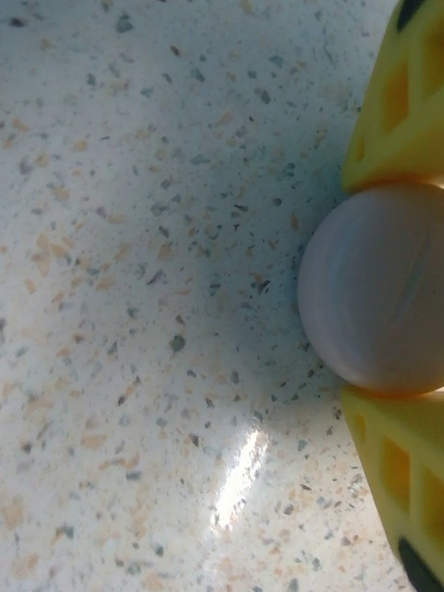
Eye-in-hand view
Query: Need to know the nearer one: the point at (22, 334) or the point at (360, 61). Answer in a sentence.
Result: The point at (22, 334) is closest.
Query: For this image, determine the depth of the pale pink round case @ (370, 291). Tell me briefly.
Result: Close to 0.076 m.
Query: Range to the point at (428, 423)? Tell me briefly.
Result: Approximately 0.068 m.
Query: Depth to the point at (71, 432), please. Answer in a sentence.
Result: It's about 0.076 m away.
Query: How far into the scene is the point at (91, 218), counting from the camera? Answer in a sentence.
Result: That's 0.077 m.
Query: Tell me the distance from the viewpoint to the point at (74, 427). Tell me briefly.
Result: 0.077 m or so.
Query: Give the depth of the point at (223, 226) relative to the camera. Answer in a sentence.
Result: That's 0.085 m.
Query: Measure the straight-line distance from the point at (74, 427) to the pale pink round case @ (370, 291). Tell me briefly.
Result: 0.069 m
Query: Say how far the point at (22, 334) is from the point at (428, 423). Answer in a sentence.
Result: I get 0.082 m.
